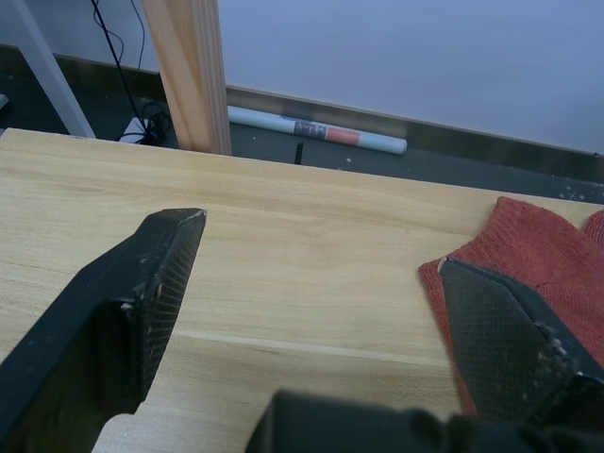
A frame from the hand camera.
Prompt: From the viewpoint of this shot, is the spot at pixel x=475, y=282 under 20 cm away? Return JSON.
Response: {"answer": true}

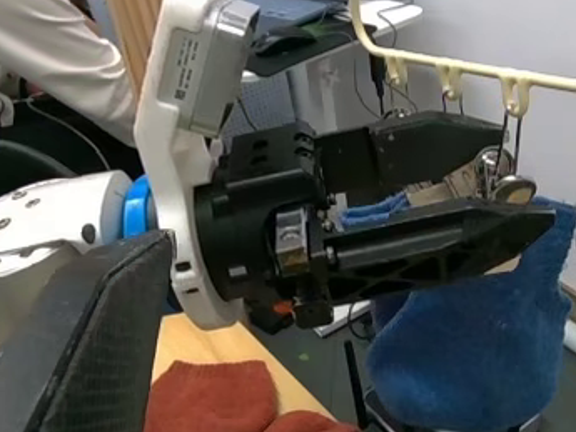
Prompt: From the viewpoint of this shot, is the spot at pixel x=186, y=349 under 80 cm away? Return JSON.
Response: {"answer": true}

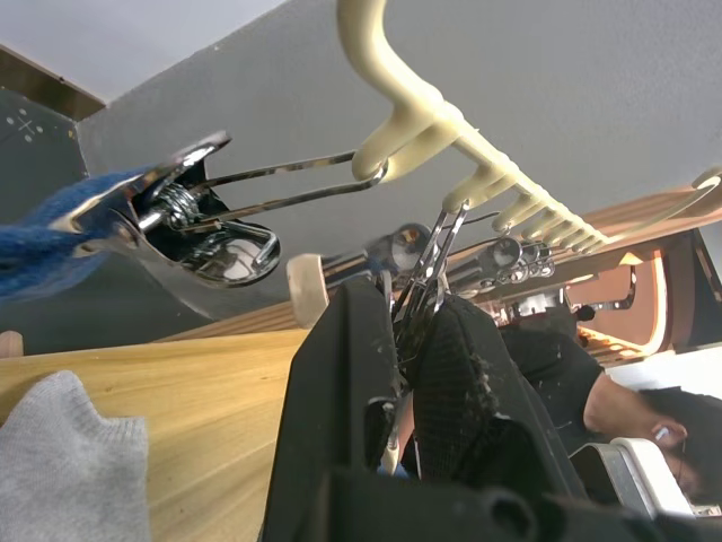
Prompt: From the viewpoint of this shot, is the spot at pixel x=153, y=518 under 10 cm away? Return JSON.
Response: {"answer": false}

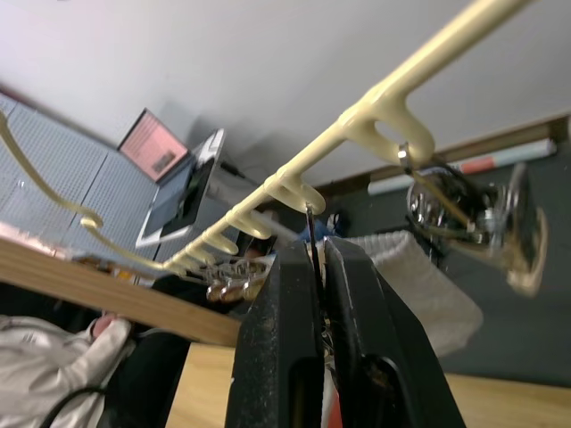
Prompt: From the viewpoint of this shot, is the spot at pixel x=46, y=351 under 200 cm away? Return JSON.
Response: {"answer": true}

